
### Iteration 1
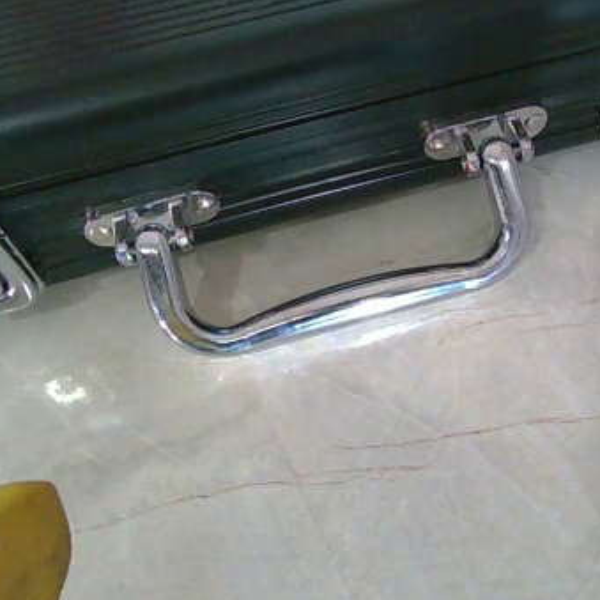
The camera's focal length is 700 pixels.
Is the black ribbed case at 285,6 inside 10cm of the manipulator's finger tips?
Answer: No.

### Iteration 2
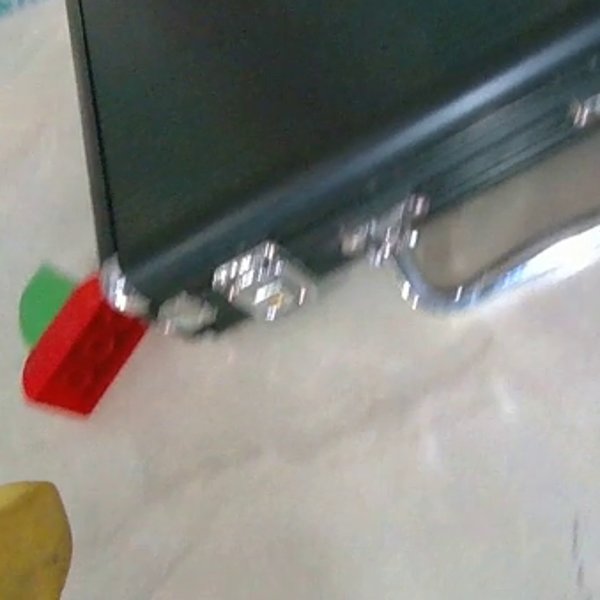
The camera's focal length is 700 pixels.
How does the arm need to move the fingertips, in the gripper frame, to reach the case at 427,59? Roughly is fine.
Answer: 1cm right, 3cm up, 17cm forward.
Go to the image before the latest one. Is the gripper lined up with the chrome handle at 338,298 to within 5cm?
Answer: Yes.

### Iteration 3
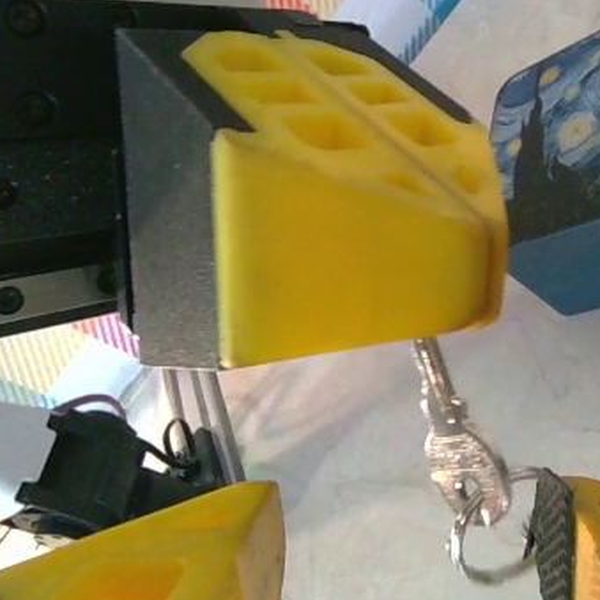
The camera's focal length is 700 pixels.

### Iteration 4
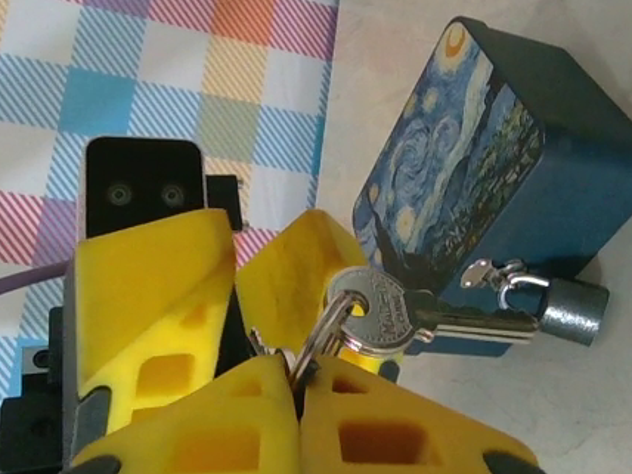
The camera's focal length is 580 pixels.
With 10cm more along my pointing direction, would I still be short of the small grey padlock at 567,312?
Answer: Yes.

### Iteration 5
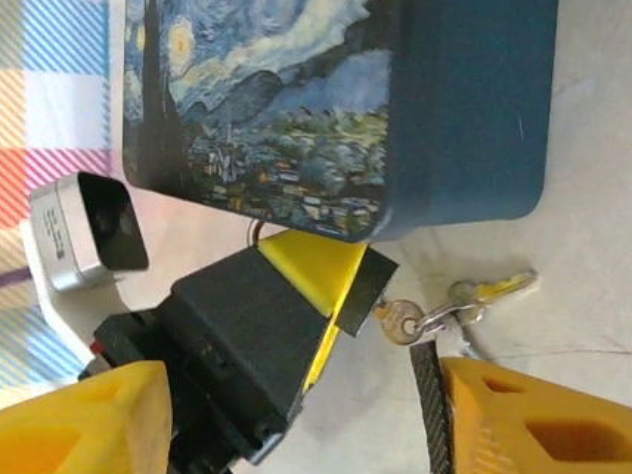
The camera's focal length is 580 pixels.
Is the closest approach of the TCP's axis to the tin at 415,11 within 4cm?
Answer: No.

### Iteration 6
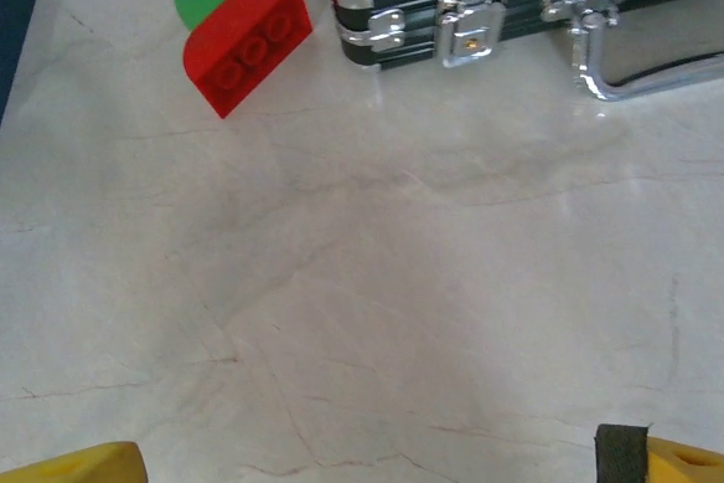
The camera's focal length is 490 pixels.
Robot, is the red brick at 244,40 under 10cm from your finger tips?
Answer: No.
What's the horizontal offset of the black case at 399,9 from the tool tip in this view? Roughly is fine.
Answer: 1cm right.
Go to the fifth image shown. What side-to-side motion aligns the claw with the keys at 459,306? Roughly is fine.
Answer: 6cm right.
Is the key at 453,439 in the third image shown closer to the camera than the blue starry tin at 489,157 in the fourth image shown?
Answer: Yes.
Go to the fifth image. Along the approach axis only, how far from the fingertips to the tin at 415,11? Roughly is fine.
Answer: 8cm.
